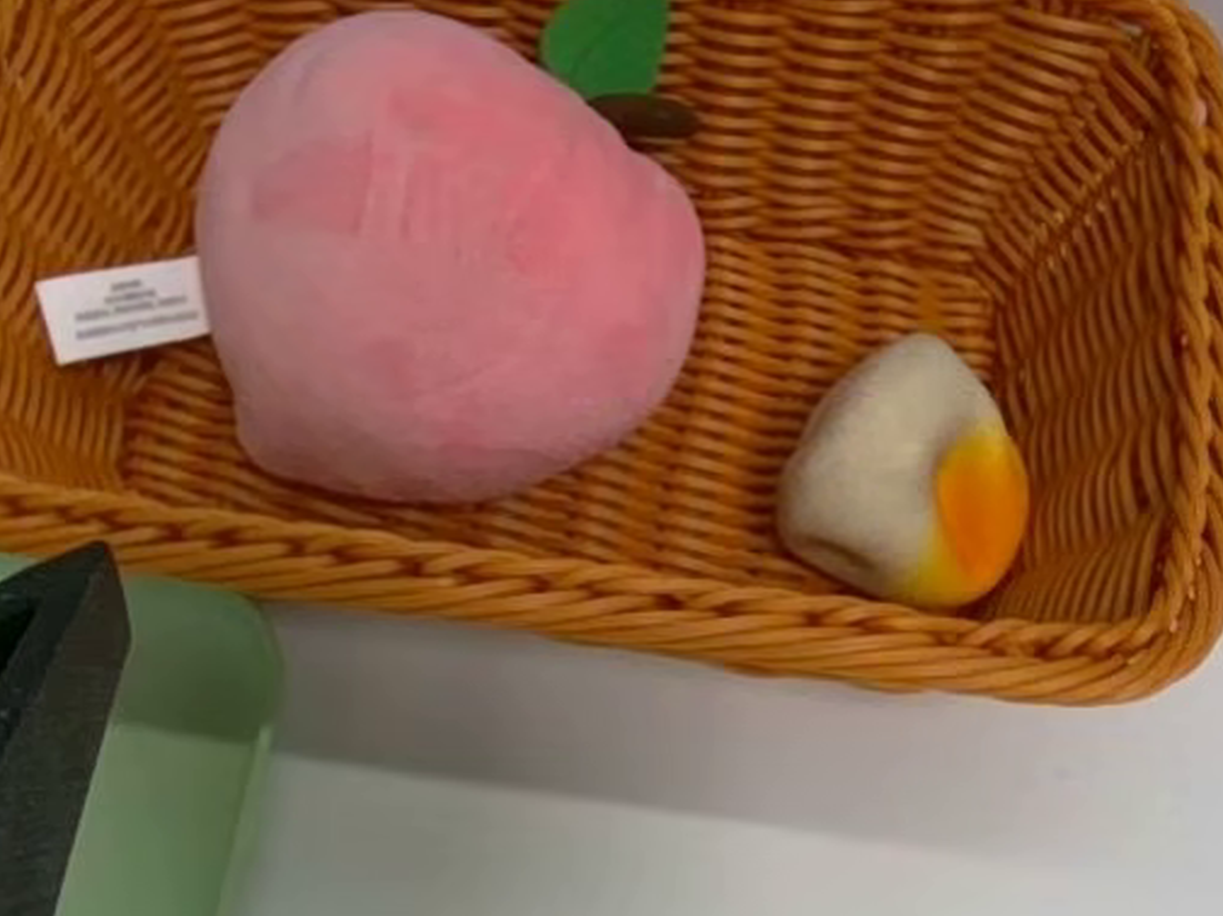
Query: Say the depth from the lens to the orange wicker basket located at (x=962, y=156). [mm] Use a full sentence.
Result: The orange wicker basket located at (x=962, y=156) lies at roughly 418 millimeters from the camera.
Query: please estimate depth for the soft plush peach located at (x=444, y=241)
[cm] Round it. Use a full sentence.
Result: Measured from the camera, the soft plush peach located at (x=444, y=241) is 34 centimeters away.
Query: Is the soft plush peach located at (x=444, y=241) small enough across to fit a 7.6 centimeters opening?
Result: no
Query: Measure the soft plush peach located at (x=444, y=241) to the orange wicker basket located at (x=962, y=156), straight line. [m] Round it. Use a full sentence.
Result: From the soft plush peach located at (x=444, y=241) to the orange wicker basket located at (x=962, y=156) it is 0.16 meters.
